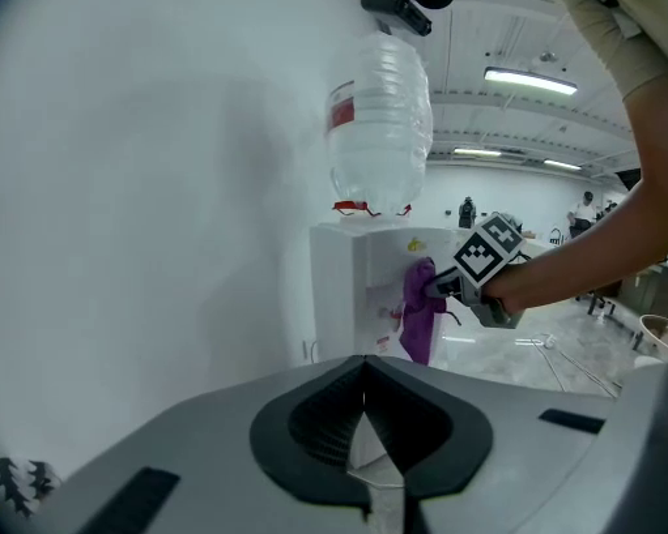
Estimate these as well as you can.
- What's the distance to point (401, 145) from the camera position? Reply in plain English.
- Point (401, 145) has a depth from the camera of 355 mm.
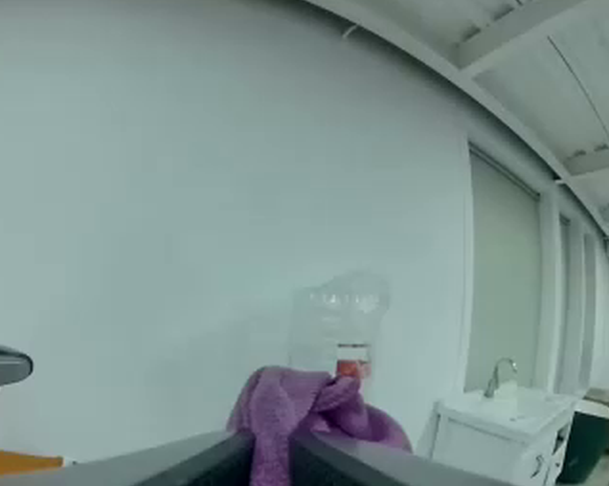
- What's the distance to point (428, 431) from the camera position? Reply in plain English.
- Point (428, 431) has a depth from the camera of 1350 mm.
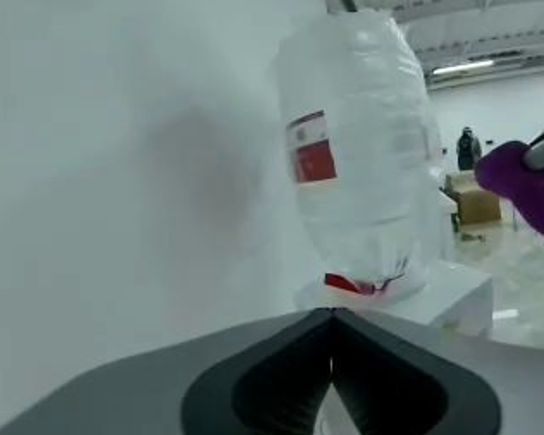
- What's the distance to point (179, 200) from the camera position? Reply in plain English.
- Point (179, 200) has a depth from the camera of 416 mm.
